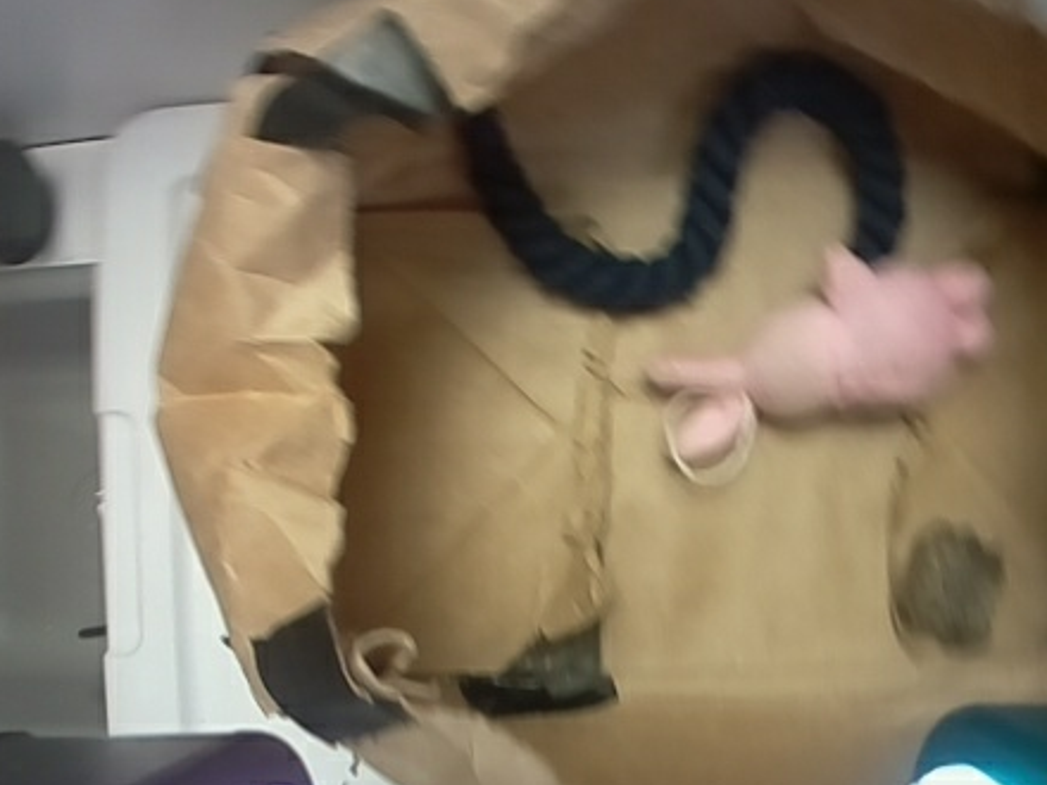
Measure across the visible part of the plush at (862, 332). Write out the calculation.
Actual span ≈ 10.5 cm
Endpoints: (669, 405), (990, 285)
Apparent span = √((990 - 669)² + (405 - 285)²) = 343 px
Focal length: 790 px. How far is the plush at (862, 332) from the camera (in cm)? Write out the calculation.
Distance = focal length × actual span / apparent span = 790 × 10.5 / 343 = 24.2 cm
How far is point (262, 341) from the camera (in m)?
0.160
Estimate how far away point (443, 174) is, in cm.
25.8
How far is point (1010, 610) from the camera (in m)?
0.262
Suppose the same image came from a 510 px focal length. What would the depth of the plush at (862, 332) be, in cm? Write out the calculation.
Distance = focal length × actual span / apparent span = 510 × 10.5 / 343 = 15.6 cm
